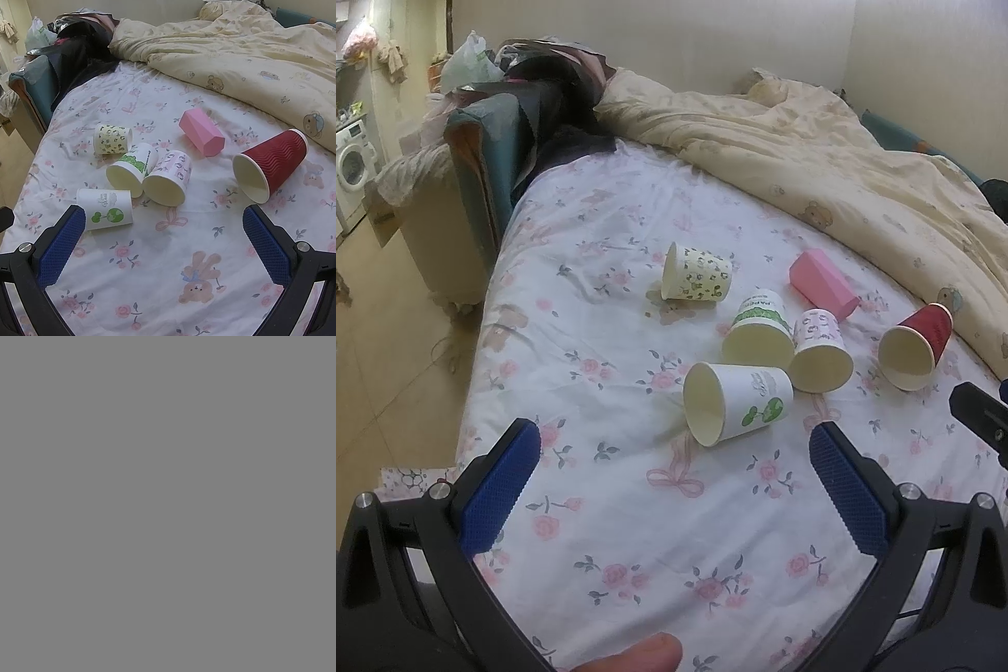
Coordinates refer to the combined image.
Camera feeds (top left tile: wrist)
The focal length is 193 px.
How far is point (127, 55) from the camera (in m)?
0.873
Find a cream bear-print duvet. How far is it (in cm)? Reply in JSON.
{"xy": [296, 68], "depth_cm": 43.8}
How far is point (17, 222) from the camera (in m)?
0.289
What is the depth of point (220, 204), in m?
0.291
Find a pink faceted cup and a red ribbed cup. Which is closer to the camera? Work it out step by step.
Pink faceted cup: pixel (203, 132), depth: about 35.3 cm
Red ribbed cup: pixel (270, 164), depth: about 23.7 cm
Depths: 23.7 < 35.3
Answer: red ribbed cup
